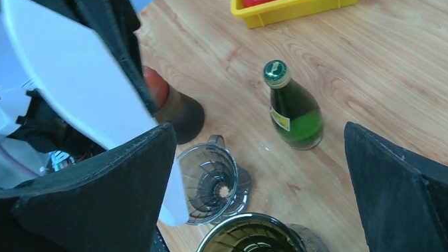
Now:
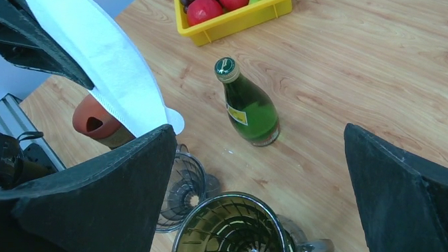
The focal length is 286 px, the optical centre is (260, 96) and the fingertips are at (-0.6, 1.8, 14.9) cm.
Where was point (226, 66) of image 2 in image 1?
[277, 71]
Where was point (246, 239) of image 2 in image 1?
out of view
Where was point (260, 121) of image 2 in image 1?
[303, 128]
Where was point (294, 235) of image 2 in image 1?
out of view
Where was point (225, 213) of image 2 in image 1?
[251, 231]
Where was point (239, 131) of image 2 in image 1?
[279, 132]
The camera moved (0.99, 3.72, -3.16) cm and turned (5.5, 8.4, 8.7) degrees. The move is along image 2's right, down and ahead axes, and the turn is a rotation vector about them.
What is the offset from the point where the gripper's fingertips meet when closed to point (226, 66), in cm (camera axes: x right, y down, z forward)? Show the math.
Same point in image 1: (277, 71)
Lens distortion: small
Corrected for the turn = (277, 71) rotated by (-5.5, -8.4, -8.7) degrees = (233, 99)
Shift in y = 99 − 66 = 33 px
Pixels from centre = 99 − 96 = 3 px
Depth = (focal length × move down − pixels from centre × move ahead) / shift = (286 × 3.72 − 3 × (-3.16)) / 33 = (1063.92 − (-9.48)) / 33 = 1073.4 / 33 = 32.5 cm
Right of the camera = (x − centre x) × depth / focal length = (226 − 260) × 32.5 / 286 = -3.9 cm
Down from the camera = (y − centre y) × depth / focal length = (66 − 96) × 32.5 / 286 = -3.4 cm
From the fingertips = (right, down, depth) − fingertips = (-3.9, -3.4, 32.5) − (-0.6, 1.8, 14.9) = (-3.3, -5.2, 17.6) cm
Between the fingers? no
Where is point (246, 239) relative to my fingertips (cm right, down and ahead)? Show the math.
Same point in image 1: out of view, so can't triangulate
Depth by eye ≈ 30.5 cm
Right of the camera = (x − centre x) × depth / focal length = (246 − 260) × 30.5 / 286 = -1.5 cm
Down from the camera = (y − centre y) × depth / focal length = (239 − 96) × 30.5 / 286 = 15.2 cm
From the fingertips = (right, down, depth) − fingertips = (-1.5, 15.2, 30.5) − (-0.6, 1.8, 14.9) = (-0.9, 13.4, 15.6) cm
Between the fingers? no
